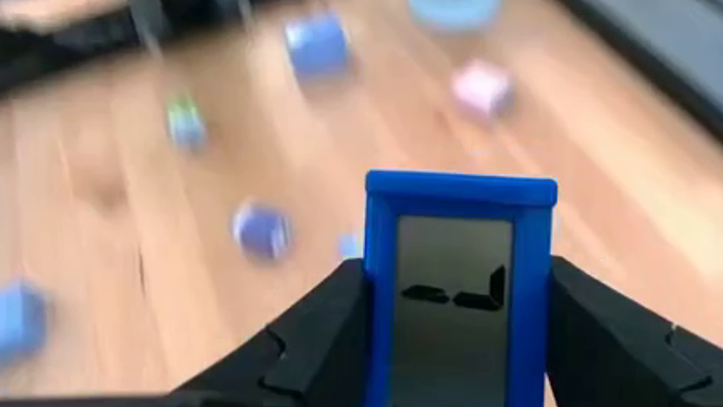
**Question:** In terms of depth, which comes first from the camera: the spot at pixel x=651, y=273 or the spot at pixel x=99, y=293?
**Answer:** The spot at pixel x=651, y=273.

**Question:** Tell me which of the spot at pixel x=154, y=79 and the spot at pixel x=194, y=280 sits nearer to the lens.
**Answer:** The spot at pixel x=194, y=280.

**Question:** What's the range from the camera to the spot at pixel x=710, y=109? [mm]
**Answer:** 449 millimeters.

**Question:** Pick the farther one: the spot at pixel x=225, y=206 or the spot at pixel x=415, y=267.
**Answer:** The spot at pixel x=225, y=206.

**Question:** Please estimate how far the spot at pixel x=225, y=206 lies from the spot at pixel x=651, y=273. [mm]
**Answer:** 348 millimeters.

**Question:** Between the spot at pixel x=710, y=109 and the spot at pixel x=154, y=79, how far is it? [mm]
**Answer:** 543 millimeters.

